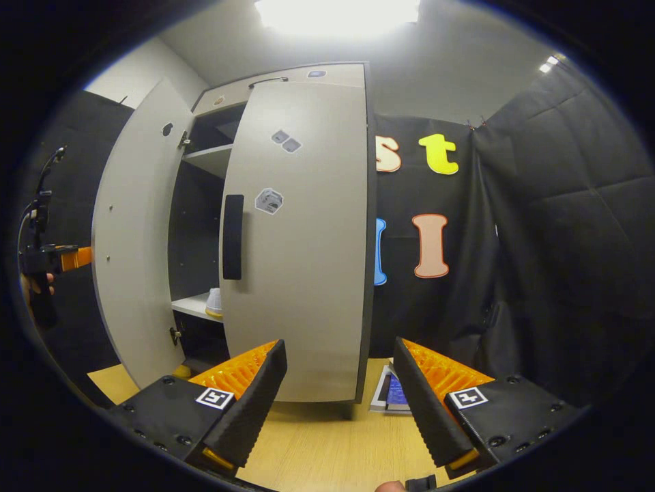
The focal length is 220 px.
Judge whether point (192,145) lies more than 20 centimetres away from the camera. (Y/N)
Answer: Y.
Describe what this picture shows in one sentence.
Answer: A wide-angle view past two black-and-orange gripper jaws shows a pale cabinet with its left door open, beside black cloth with colourful letter shapes on it.
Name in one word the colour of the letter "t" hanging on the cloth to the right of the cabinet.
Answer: Yellow
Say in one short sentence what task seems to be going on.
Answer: A cabinet door seems to be being opened or closed with grippers.
Which is nearer to the camera, would you say: point (189,289) or the cabinet doors at (306,239)? Reply in plain English.
Answer: the cabinet doors at (306,239)
